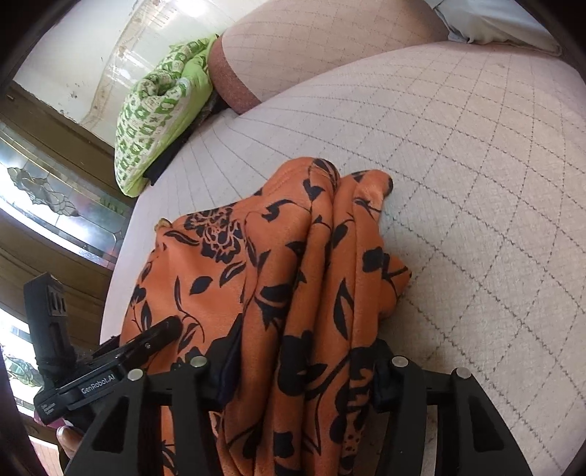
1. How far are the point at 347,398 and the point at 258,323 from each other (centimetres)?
I get 4.7 centimetres.
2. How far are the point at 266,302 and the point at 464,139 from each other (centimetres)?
I get 18.1 centimetres.
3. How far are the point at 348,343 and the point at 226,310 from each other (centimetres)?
I get 8.2 centimetres.
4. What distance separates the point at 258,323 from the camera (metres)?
It's roughly 0.090 metres from the lens.
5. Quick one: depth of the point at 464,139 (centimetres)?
It's roughly 12.0 centimetres from the lens.
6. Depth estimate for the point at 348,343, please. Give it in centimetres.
About 8.1 centimetres.
